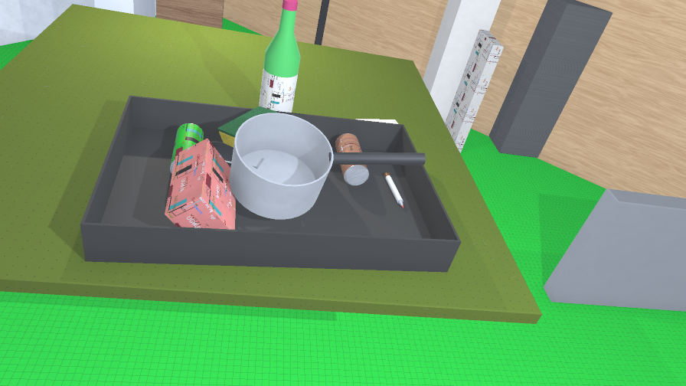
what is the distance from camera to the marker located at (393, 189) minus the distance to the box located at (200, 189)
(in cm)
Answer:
around 29.1 cm
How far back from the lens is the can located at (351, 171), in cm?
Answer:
around 102.8 cm
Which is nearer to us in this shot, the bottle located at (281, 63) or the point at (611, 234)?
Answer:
the bottle located at (281, 63)
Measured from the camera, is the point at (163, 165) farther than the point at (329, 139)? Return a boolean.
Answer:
false
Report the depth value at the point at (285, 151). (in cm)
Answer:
around 96.4 cm
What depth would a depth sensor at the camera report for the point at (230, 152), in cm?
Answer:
around 102.8 cm
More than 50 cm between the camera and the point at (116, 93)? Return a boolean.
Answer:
true
